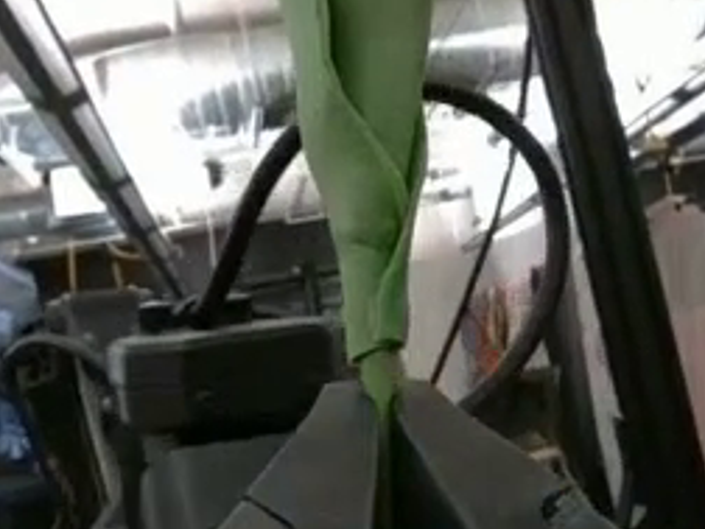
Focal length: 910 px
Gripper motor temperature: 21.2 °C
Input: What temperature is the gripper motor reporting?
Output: 21.2 °C
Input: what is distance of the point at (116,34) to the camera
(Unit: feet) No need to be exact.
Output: Its depth is about 14 ft.
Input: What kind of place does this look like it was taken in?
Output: A cluttered indoor workshop or lab
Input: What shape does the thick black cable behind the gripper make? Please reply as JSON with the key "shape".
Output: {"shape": "curved loop"}
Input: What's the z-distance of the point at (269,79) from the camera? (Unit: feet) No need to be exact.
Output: The camera is 14 ft from the point at (269,79).
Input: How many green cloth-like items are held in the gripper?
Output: There is one green cloth-like item in the gripper.
